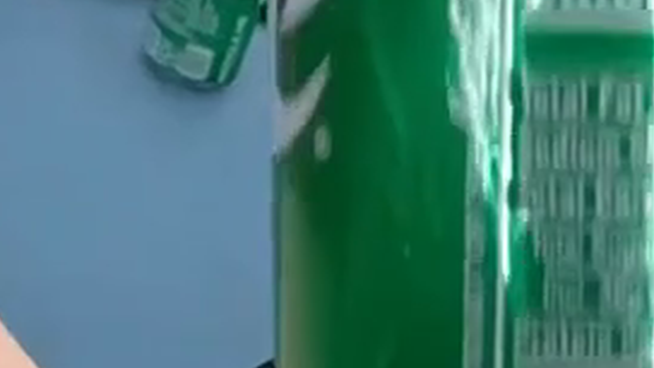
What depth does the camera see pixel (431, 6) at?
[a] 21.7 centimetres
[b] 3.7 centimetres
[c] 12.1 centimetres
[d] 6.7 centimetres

d

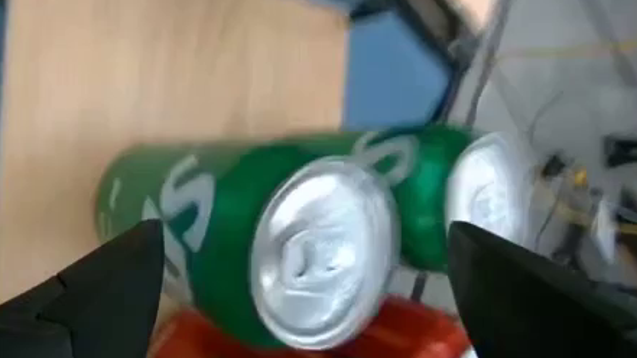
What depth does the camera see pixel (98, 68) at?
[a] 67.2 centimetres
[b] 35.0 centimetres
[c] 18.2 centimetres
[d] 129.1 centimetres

c

